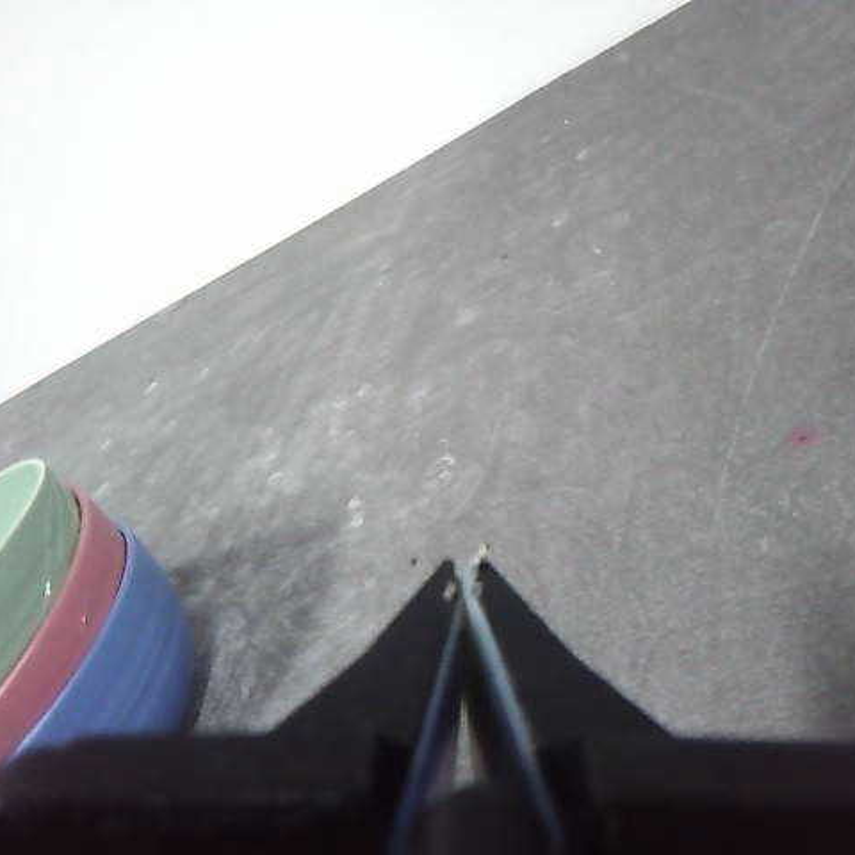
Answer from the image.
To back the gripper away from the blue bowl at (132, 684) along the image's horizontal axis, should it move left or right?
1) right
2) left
1)
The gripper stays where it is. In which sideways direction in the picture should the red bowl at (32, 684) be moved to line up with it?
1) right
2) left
1)
